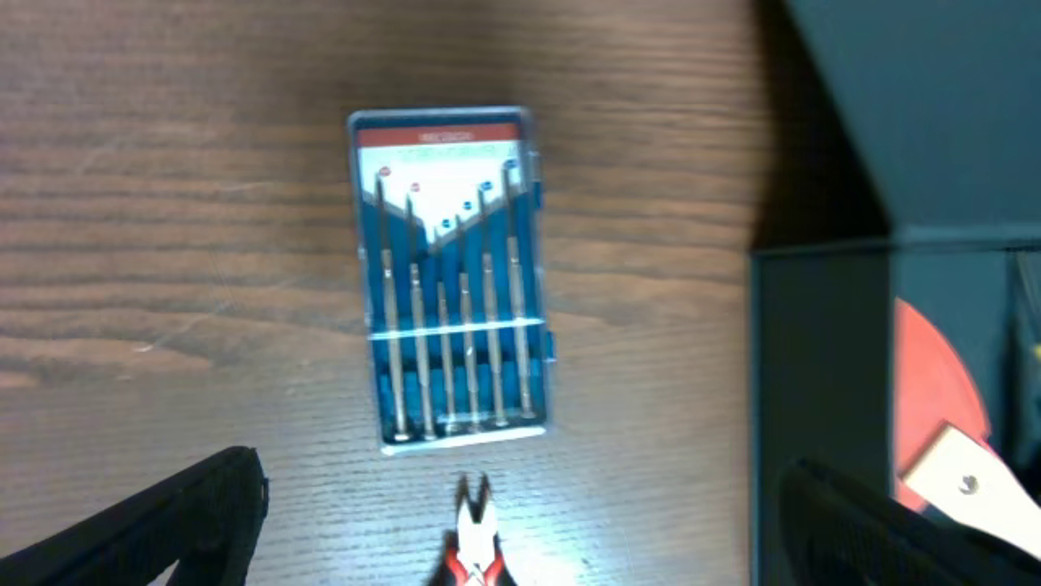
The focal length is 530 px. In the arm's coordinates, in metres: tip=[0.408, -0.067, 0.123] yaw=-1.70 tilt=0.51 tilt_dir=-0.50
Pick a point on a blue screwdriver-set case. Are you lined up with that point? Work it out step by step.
Blue screwdriver-set case: pixel (446, 179)
Going straight down, the gripper lands at: (464, 381)
Gap right in the image: about -0.008 m
Gap up in the image: about 0.082 m
Image right, in the arm's axes = (cos(yaw), sin(yaw)) = (cos(-1.70), sin(-1.70)) = (-0.129, -0.992)
Image up, in the arm's axes = (-sin(yaw), cos(yaw)) = (0.992, -0.129)
Move = gap right * image right + gap up * image up = -0.008 * (-0.129, -0.992) + 0.082 * (0.992, -0.129) = (0.082, -0.003) m
Target = tip + move = (0.408, -0.067) + (0.082, -0.003) = (0.490, -0.070) m
Distance to move = sqrt(0.082^2 + (-0.003)^2) = 0.082 m
Lined up (within 0.02 m)? 0.082 >= 0.02, so no
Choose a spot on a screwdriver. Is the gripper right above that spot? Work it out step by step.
Screwdriver: pixel (381, 202)
Going straight down, the gripper lands at: (464, 381)
Gap right in the image: about -0.033 m
Gap up in the image: about 0.071 m
Image right, in the arm's axes = (cos(yaw), sin(yaw)) = (cos(-1.70), sin(-1.70)) = (-0.129, -0.992)
Image up, in the arm's axes = (-sin(yaw), cos(yaw)) = (0.992, -0.129)
Move = gap right * image right + gap up * image up = -0.033 * (-0.129, -0.992) + 0.071 * (0.992, -0.129) = (0.075, 0.024) m
Target = tip + move = (0.408, -0.067) + (0.075, 0.024) = (0.483, -0.043) m
Distance to move = sqrt(0.075^2 + 0.024^2) = 0.079 m
Lined up (within 0.02 m)? 0.079 >= 0.02, so no
